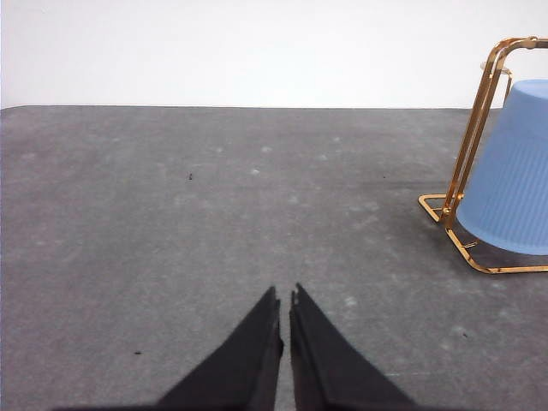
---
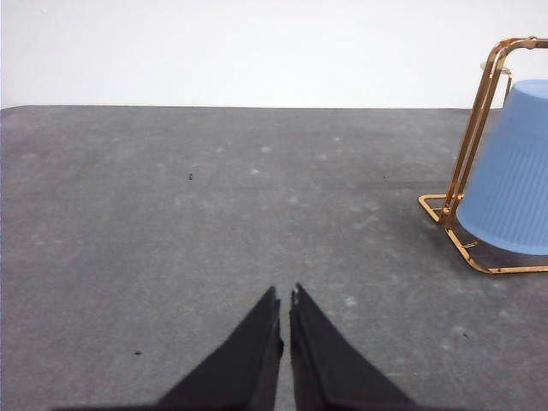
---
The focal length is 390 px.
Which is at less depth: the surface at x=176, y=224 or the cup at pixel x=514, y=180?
the cup at pixel x=514, y=180
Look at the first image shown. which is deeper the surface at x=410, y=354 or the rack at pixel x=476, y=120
the rack at pixel x=476, y=120
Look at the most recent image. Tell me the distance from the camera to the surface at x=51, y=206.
~39.3 centimetres
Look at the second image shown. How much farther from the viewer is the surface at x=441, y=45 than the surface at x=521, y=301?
~37.4 centimetres
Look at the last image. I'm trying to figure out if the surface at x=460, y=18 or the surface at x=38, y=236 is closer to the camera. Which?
the surface at x=38, y=236
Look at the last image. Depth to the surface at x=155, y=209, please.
~39.4 centimetres
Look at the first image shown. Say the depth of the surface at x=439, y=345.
~26.2 centimetres
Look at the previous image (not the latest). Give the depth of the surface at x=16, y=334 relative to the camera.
~25.6 centimetres
